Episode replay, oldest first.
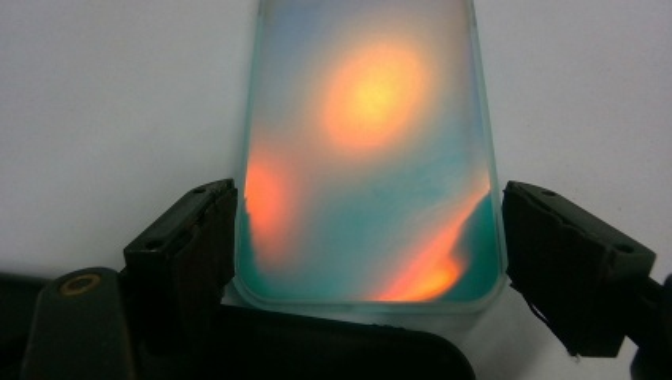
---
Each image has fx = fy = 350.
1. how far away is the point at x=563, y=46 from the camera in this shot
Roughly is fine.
5 inches
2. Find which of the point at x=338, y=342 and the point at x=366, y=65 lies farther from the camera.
The point at x=366, y=65
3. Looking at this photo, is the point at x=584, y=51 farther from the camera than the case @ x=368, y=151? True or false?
True
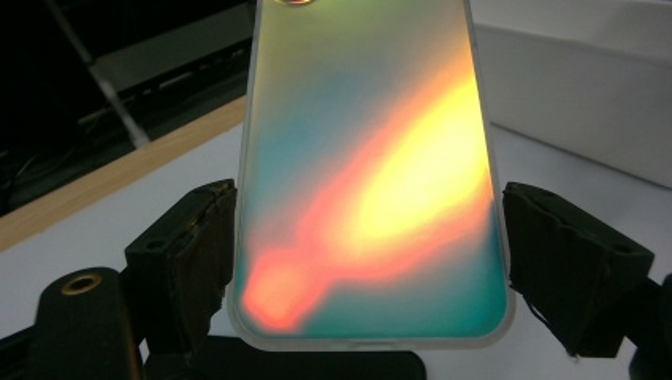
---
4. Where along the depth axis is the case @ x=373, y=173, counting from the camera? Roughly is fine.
4 inches
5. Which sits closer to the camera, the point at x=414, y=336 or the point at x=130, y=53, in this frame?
The point at x=414, y=336
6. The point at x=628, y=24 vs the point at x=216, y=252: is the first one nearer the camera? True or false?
False
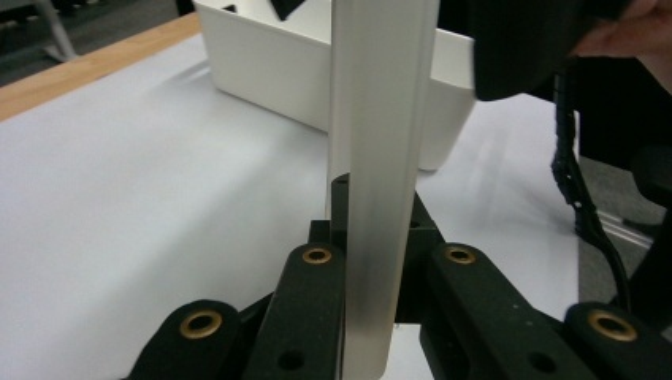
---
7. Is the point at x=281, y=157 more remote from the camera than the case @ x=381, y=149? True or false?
True
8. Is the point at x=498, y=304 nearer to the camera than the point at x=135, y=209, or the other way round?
The point at x=498, y=304
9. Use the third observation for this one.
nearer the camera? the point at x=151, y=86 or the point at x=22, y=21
The point at x=151, y=86
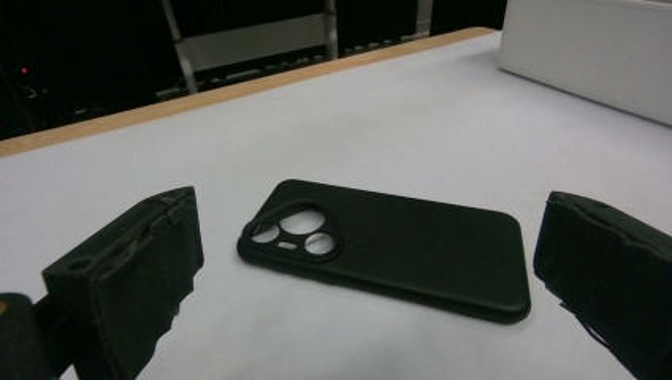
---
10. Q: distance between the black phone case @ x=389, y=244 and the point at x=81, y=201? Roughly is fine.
9 inches
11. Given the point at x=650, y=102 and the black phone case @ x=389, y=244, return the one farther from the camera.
The point at x=650, y=102
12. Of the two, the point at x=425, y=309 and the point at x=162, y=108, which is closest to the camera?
The point at x=425, y=309
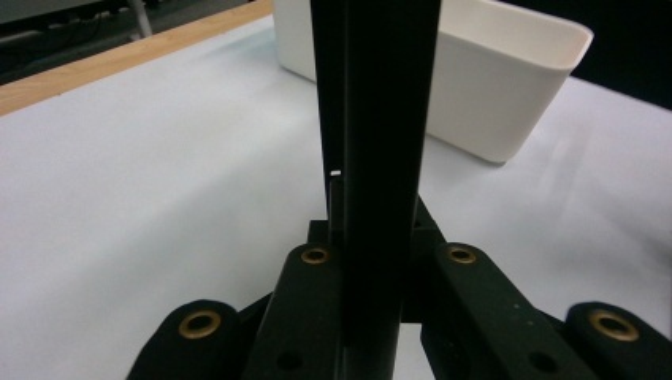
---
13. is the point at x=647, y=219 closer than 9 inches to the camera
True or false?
False
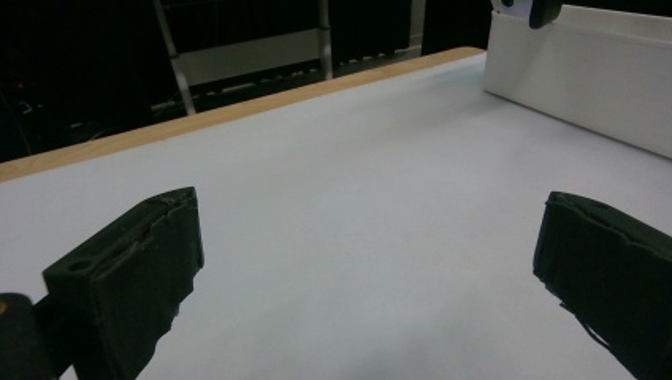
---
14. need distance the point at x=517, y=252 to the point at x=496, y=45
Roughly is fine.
11 inches
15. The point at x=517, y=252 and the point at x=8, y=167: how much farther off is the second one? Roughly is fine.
6 inches
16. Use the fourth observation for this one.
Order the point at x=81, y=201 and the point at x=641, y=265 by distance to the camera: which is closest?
The point at x=641, y=265
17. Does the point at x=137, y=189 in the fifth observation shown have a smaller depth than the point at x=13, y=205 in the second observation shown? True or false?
True
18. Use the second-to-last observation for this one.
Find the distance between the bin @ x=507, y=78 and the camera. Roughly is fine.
10 inches
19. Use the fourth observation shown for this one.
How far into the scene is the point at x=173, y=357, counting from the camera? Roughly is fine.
6 inches
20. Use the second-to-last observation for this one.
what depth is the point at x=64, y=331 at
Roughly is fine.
7 inches
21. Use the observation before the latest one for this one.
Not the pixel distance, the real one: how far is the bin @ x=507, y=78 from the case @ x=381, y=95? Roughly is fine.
9 inches
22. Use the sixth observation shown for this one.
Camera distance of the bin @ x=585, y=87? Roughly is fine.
14 inches
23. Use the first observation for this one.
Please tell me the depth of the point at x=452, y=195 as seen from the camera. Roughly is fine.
4 inches
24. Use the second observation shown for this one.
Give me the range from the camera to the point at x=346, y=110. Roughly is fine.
5 inches
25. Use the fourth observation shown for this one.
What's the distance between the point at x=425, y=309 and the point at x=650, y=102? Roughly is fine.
12 inches
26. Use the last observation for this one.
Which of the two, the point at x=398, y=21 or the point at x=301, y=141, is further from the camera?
The point at x=398, y=21
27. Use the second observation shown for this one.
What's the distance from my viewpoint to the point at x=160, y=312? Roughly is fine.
3 inches
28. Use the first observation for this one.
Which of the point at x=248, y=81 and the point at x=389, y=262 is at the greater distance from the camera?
The point at x=248, y=81
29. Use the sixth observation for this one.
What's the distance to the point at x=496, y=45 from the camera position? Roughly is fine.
16 inches
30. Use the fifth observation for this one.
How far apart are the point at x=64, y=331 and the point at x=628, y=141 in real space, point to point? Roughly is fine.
19 inches
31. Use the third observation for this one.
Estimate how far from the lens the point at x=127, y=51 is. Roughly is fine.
18 inches
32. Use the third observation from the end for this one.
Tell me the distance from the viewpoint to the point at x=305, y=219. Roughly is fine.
9 inches
